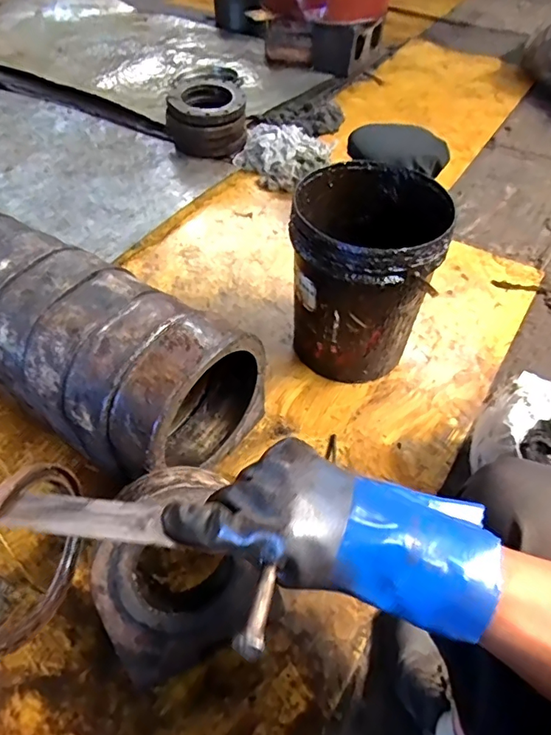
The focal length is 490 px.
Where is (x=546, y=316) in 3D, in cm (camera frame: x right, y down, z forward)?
(69.8, -13.1, 126.0)

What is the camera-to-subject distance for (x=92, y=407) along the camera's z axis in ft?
2.493

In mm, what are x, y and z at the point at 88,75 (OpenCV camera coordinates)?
(-808, -1261, 2116)

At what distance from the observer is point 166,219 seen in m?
1.468

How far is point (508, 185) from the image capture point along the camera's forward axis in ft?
5.507

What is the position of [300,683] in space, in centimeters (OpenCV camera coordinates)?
(3.7, 47.5, 73.6)

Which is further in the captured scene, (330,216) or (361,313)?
(330,216)

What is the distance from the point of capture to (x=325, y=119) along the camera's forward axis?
1.858 metres

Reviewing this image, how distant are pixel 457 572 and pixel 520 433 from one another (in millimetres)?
582

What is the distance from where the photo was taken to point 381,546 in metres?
0.333

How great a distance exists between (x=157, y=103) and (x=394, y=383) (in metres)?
1.588

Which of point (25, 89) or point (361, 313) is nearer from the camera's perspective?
point (361, 313)

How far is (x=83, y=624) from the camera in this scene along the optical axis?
0.780m

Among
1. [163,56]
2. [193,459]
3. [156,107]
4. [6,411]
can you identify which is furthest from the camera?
[163,56]

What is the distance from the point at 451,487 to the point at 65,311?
2.544ft

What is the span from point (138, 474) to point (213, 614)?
0.816 ft

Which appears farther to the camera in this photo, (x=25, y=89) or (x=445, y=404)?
(x=25, y=89)

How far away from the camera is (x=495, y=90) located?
6.991 ft

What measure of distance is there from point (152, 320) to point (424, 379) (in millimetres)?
640

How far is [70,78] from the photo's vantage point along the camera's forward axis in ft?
6.713

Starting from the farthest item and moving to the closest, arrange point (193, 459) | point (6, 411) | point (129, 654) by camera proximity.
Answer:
1. point (6, 411)
2. point (193, 459)
3. point (129, 654)

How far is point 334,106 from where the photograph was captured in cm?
195.2

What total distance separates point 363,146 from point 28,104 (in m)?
1.476
